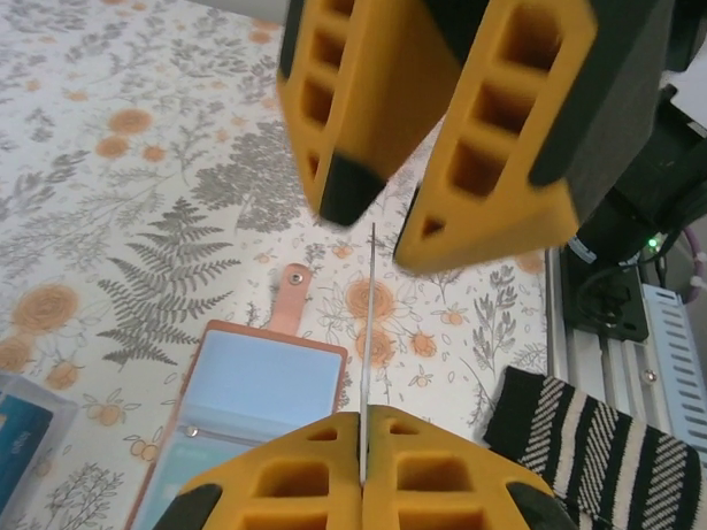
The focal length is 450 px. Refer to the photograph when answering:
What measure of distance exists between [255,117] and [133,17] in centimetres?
24.6

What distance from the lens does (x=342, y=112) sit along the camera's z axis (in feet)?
0.33

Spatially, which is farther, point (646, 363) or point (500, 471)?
point (646, 363)

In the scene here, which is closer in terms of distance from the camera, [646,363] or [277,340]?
[277,340]

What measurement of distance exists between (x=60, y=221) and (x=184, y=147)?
0.13 m

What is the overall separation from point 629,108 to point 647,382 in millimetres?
353

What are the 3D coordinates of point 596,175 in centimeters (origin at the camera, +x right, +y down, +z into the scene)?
(4.8, -1.8, 8.9)

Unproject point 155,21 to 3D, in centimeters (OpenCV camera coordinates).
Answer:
(-25.0, -30.9, 56.7)

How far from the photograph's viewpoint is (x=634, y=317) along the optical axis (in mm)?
384

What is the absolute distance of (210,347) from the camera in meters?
0.31

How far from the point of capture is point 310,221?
0.41 m

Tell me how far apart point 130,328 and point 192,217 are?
0.11m

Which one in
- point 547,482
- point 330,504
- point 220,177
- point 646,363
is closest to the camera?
point 330,504

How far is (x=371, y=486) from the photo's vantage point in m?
0.06

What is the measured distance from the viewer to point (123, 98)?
470 mm

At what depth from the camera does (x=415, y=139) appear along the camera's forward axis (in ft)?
0.42

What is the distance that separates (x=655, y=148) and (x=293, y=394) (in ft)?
1.01

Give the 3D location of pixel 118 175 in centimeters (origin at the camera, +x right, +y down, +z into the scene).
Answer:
(-21.2, -8.1, 40.6)

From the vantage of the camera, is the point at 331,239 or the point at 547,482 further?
the point at 331,239

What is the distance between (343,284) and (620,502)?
0.24 m

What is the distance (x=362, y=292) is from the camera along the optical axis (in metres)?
0.37

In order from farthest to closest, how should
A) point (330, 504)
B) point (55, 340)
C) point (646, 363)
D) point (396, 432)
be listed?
point (646, 363)
point (55, 340)
point (396, 432)
point (330, 504)

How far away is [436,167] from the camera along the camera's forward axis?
9.0 centimetres
